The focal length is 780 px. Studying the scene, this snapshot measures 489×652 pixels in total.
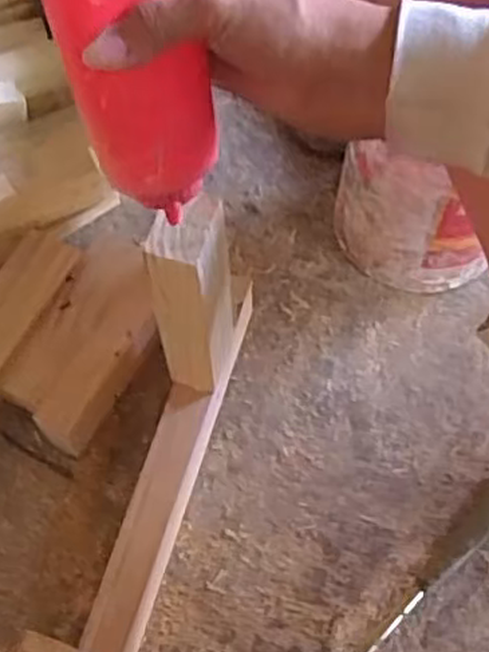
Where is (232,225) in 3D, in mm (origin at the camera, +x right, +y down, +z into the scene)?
(-13, -99, 854)

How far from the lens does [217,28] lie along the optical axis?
408 millimetres

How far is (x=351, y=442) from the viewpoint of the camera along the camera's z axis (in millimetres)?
736

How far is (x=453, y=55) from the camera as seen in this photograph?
0.401 meters

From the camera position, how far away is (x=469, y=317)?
80.5 cm

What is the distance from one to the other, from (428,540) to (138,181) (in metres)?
0.418

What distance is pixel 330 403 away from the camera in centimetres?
75.5

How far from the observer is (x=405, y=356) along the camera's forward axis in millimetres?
785

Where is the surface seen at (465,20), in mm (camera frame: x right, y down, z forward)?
(104, -139, 403)

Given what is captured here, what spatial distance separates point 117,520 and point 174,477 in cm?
6.8

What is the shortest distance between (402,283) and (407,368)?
8.9cm

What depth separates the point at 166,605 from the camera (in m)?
0.652

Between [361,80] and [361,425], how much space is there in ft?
1.308

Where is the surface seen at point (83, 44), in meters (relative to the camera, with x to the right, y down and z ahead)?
(-0.080, -0.135, 0.420)

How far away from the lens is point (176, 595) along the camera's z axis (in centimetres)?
65.7

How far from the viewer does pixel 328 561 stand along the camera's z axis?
26.64 inches
